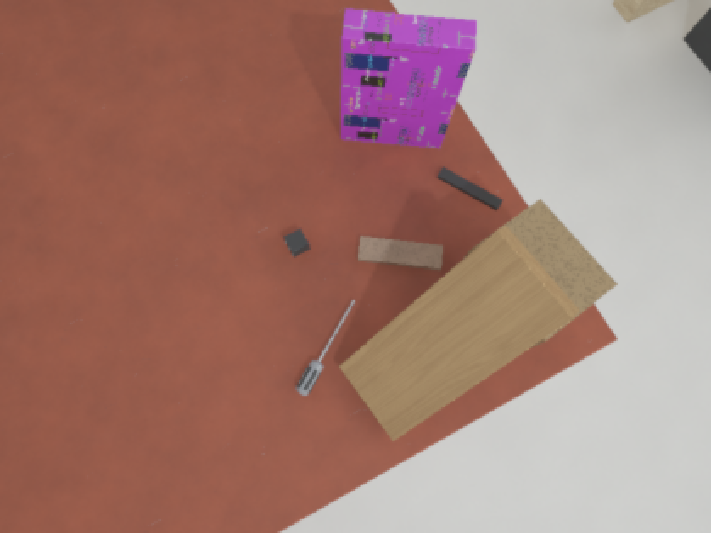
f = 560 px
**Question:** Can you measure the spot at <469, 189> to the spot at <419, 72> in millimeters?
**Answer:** 187 millimetres

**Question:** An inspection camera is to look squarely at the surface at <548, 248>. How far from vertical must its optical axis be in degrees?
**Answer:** 0°

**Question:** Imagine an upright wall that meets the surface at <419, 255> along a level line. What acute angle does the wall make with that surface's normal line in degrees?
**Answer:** 1°

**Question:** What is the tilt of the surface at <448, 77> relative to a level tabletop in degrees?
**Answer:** 90°

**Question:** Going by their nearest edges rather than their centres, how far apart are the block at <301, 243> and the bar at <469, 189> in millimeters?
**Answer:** 192 millimetres

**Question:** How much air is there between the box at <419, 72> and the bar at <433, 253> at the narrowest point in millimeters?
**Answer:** 137 millimetres

